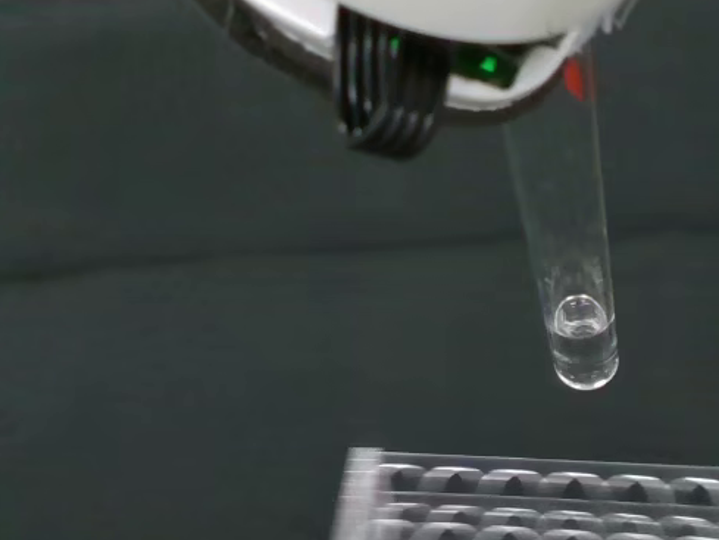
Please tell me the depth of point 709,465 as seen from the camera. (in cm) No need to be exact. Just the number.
42
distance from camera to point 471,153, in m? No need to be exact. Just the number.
0.59
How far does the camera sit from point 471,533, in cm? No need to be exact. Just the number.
42
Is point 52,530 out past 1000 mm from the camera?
nope
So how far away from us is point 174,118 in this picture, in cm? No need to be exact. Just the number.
66
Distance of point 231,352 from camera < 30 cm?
nope
